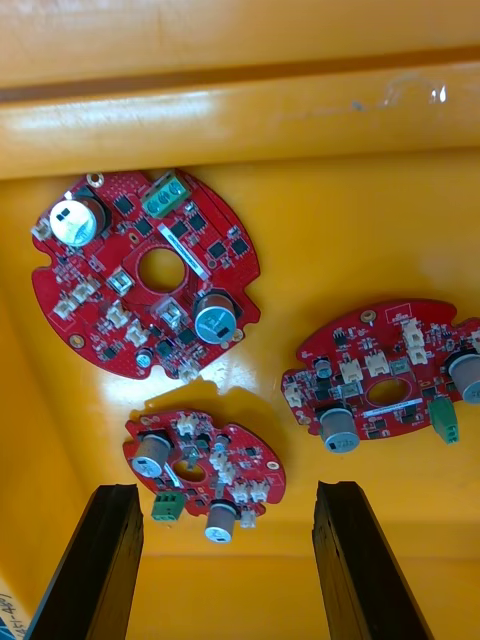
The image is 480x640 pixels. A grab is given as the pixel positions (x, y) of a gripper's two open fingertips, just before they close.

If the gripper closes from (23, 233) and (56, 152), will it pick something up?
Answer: No

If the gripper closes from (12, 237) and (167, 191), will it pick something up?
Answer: No

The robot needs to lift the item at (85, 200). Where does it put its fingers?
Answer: [[13, 144], [141, 283]]

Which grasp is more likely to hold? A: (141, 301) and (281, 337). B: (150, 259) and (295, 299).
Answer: A

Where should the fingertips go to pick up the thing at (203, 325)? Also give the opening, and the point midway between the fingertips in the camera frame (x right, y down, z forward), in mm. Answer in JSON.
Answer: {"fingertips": [[168, 312], [259, 314]], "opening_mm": 38, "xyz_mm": [-7, 2, 164]}

